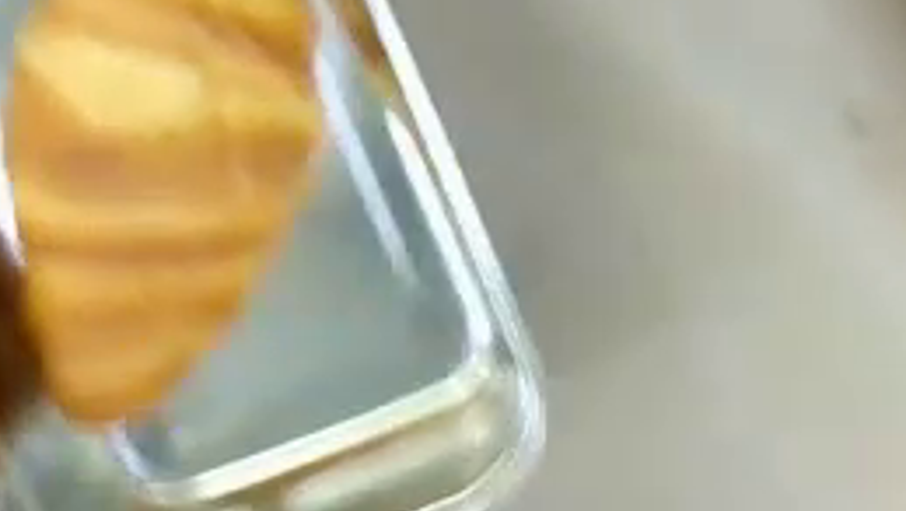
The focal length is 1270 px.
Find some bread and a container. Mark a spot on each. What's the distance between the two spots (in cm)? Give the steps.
Bread: pixel (155, 106), depth ≈ 25.5 cm
Container: pixel (470, 288), depth ≈ 30.8 cm
Gap in the image plane ≈ 7.6 cm
Depth gap = 30.8 - 25.5 = 5.3 cm
Total distance = √(gap in the image plane² + depth gap²) = √(7.6² + 5.3²) = 9.3 cm
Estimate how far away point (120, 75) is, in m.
0.254
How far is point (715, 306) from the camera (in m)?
0.310
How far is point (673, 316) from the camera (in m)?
0.311
